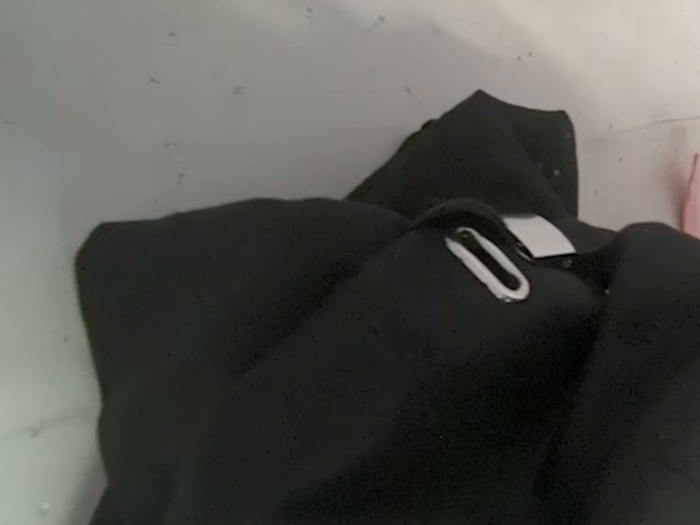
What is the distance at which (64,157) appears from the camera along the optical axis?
0.193 meters

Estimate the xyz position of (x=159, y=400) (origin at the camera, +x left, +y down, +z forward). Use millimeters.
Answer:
(42, 31, 173)

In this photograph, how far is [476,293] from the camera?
14.8 centimetres

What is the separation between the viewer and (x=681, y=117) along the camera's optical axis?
13.38 inches

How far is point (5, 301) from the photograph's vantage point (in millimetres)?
187

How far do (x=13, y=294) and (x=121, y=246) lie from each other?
1.01 inches

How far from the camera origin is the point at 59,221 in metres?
0.192

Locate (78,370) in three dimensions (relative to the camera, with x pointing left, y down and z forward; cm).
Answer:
(6.7, 2.7, 19.5)

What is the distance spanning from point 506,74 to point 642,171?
0.354ft

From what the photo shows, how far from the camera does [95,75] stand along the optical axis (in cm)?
19.6

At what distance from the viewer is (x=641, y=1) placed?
318mm

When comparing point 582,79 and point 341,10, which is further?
point 582,79

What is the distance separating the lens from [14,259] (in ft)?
0.617

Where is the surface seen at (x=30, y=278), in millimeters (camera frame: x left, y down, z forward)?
(75, 4, 189)

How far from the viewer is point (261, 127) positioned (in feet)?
0.714

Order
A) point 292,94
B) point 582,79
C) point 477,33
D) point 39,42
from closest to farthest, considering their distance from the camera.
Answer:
point 39,42 → point 292,94 → point 477,33 → point 582,79

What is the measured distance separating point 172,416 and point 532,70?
0.648 feet

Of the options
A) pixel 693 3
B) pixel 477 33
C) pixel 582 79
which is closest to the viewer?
pixel 477 33

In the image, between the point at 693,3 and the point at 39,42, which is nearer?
the point at 39,42

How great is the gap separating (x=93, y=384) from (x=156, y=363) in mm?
29

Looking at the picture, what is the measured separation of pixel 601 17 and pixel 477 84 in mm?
92

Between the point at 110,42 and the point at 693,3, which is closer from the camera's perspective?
the point at 110,42

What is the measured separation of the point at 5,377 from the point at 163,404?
41 mm
